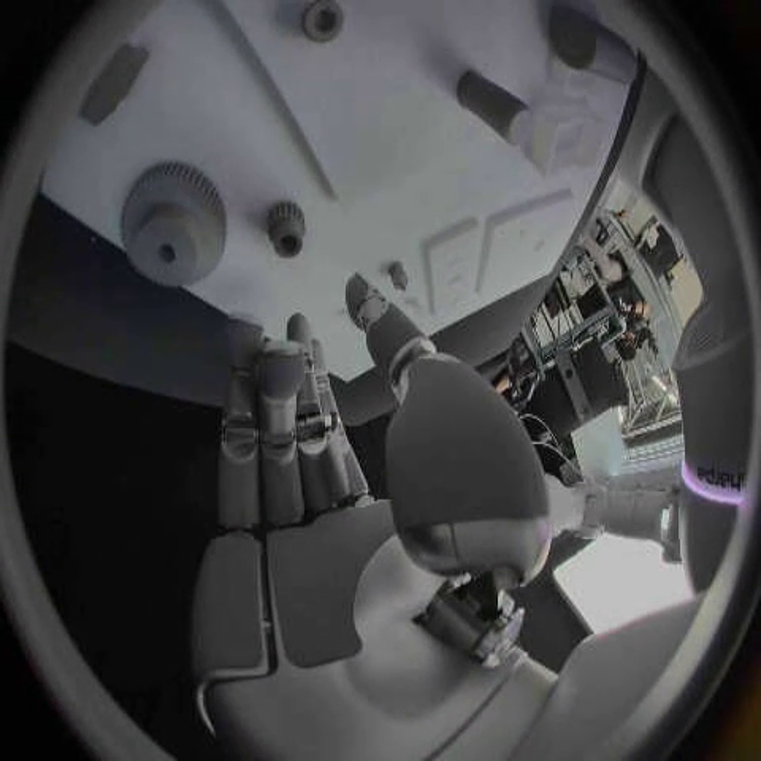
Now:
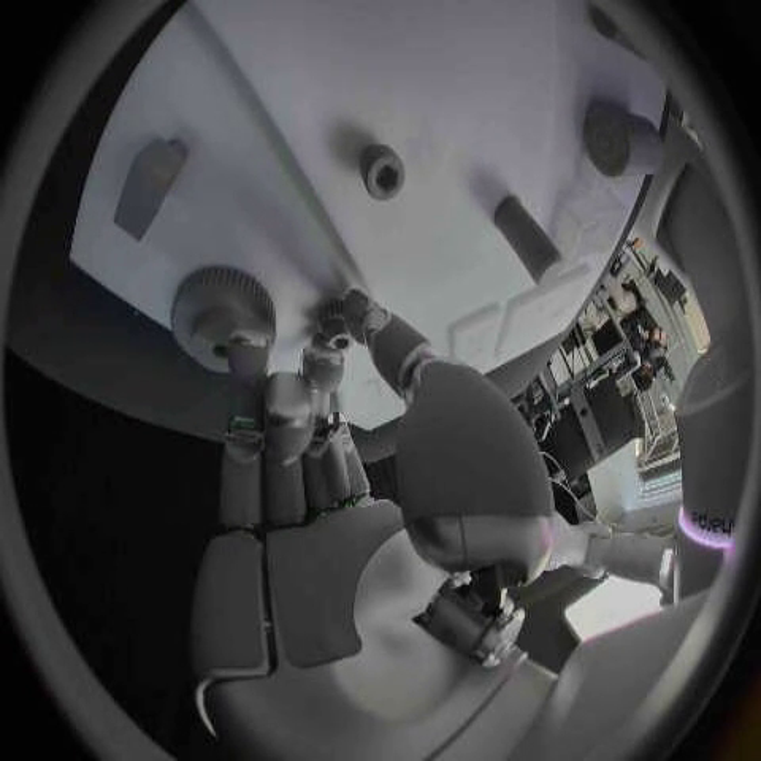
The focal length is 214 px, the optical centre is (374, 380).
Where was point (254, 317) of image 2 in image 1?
[203, 214]
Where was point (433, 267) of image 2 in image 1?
[395, 150]
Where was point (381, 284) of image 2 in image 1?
[337, 167]
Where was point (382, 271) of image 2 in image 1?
[337, 150]
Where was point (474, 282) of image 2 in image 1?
[445, 181]
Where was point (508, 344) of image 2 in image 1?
[490, 277]
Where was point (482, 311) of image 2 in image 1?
[458, 225]
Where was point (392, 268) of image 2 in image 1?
[348, 147]
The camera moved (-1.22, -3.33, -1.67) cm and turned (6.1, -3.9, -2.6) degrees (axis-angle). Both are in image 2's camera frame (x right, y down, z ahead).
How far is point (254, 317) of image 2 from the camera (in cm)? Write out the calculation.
In image 1: (203, 214)
Lens distortion: too large to triangulate
Depth ≈ 9.6 cm
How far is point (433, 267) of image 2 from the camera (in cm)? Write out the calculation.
In image 1: (395, 150)
Lens distortion: too large to triangulate
Depth ≈ 11.0 cm
